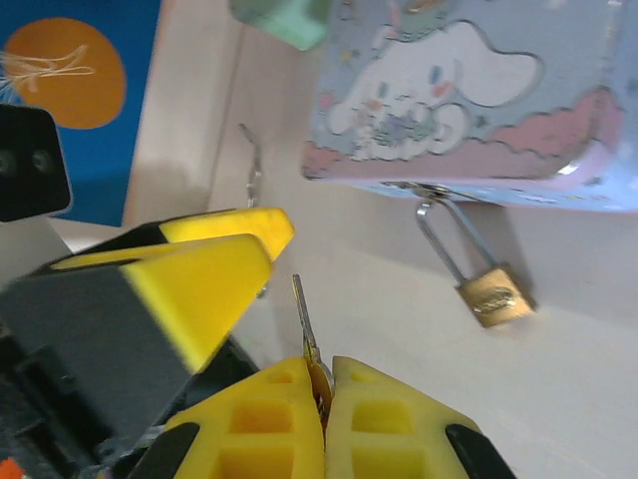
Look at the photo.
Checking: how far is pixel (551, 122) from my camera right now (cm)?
12.1 centimetres from the camera.
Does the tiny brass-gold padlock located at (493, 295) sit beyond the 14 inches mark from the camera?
nope
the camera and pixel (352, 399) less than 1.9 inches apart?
nope
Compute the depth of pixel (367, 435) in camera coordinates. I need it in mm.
The camera is 61 millimetres from pixel (367, 435).
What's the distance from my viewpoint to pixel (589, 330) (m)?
Roughly 0.167 metres from the viewpoint.
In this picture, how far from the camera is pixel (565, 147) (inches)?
It's roughly 4.6 inches from the lens.
